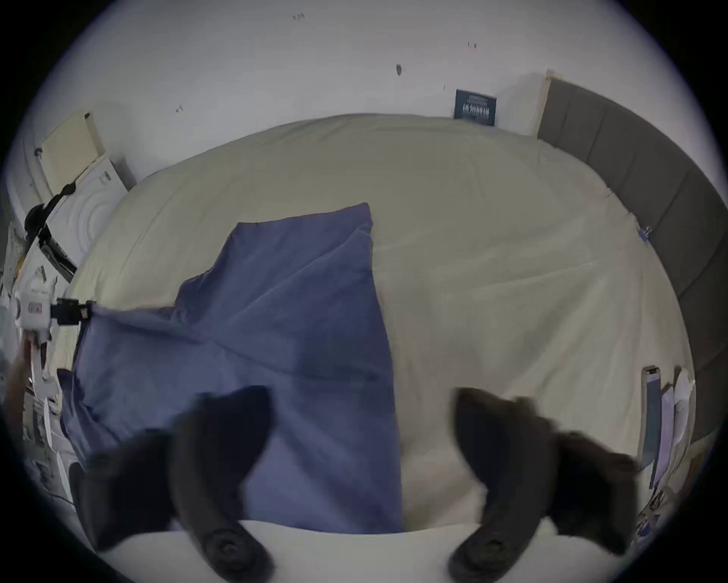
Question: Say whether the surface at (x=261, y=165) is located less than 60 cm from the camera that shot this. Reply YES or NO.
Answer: YES

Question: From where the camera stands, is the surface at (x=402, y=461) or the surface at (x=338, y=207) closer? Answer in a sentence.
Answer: Between the surface at (x=402, y=461) and the surface at (x=338, y=207), the lens is nearest to the surface at (x=402, y=461).

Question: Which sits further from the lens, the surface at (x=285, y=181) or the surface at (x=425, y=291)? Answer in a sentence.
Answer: Between the surface at (x=425, y=291) and the surface at (x=285, y=181), the greater distance from the camera belongs to the surface at (x=285, y=181).

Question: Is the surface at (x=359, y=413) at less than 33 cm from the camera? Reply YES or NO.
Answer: YES

